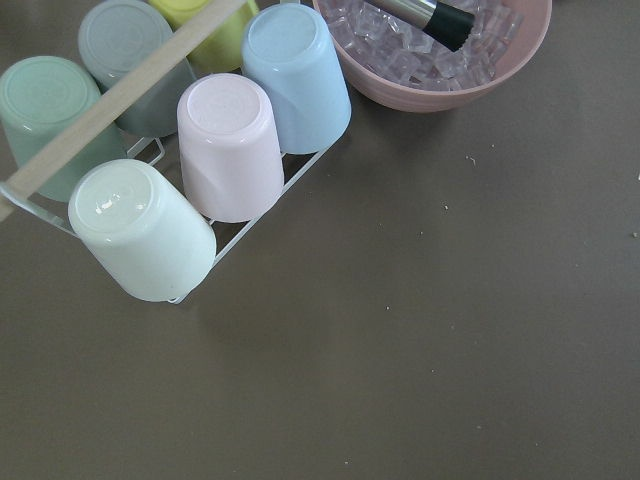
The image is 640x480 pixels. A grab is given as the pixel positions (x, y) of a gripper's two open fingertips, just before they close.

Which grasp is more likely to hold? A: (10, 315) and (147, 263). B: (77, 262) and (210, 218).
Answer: B

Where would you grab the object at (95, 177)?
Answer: [[100, 286], [189, 177]]

